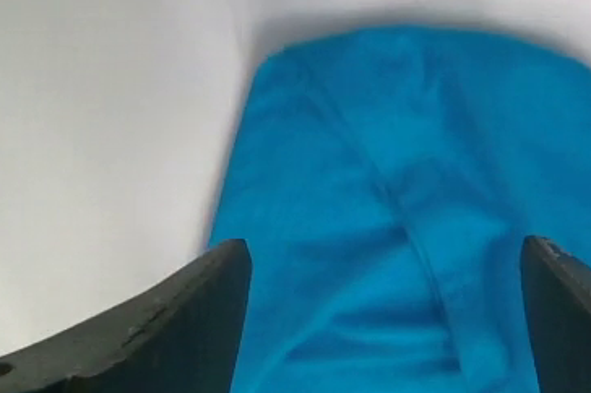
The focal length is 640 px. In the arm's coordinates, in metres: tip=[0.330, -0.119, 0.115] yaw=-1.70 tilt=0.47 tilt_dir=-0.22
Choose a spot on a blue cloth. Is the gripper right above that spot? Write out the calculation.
Blue cloth: pixel (401, 158)
Going straight down, the gripper lands at: (372, 114)
Gap right in the image ≈ 0.012 m
Gap up in the image ≈ -0.019 m
Image right, in the arm's axes = (cos(yaw), sin(yaw)) = (cos(-1.70), sin(-1.70)) = (-0.129, -0.992)
Image up, in the arm's axes = (-sin(yaw), cos(yaw)) = (0.992, -0.129)
Move = gap right × image right + gap up × image up = 0.012 × (-0.129, -0.992) + (-0.019) × (0.992, -0.129) = (-0.020, -0.009) m
Target = tip + move = (0.330, -0.119) + (-0.020, -0.009) = (0.310, -0.128) m
Length of the move = √((-0.020)² + (-0.009)²) = 0.022 m
Lined up (within 0.02 m)? 0.022 ≥ 0.02, so no
